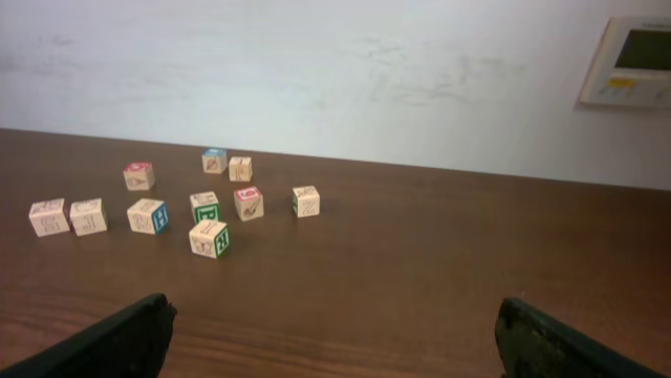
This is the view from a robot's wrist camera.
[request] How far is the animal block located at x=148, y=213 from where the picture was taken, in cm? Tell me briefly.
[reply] Depth: 39.1 cm.
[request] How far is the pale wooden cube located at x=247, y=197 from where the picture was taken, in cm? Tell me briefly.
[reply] Depth: 43.3 cm.
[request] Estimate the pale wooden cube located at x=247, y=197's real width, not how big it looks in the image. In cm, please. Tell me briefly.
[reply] 3.4 cm or so.
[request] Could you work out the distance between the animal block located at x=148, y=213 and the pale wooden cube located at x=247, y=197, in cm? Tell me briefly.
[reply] About 11.5 cm, straight-line.
